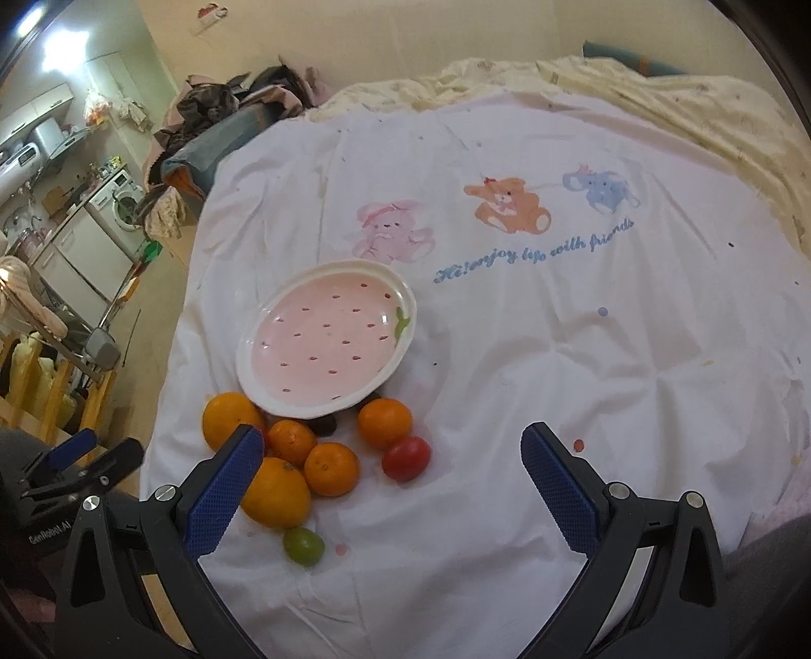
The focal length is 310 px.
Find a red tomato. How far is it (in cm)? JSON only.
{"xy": [406, 459], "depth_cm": 21.4}
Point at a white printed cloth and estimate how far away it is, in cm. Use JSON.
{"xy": [603, 287], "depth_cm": 26.7}
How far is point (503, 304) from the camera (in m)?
0.289
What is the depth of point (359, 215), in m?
0.442
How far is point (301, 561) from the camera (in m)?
0.181
